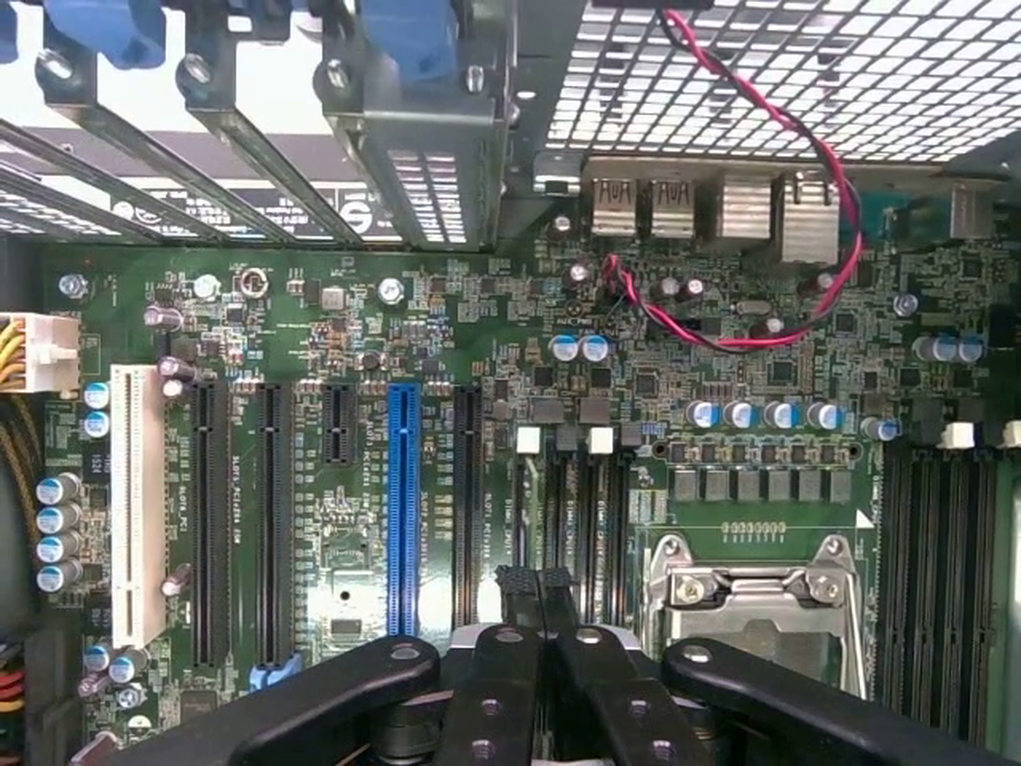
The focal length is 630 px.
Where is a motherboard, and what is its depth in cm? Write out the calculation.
Pixel: (353, 434)
Edges: (78, 494), (882, 479)
Apparent size = √((882 − 78)² + (494 − 479)²) = 804 px
True size ≈ 26.7 cm
Depth = focal length × true size / apparent size = 630 × 26.7 / 804 = 20.9 cm
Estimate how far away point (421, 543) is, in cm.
20.7
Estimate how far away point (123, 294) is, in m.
0.200
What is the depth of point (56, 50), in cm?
9.0
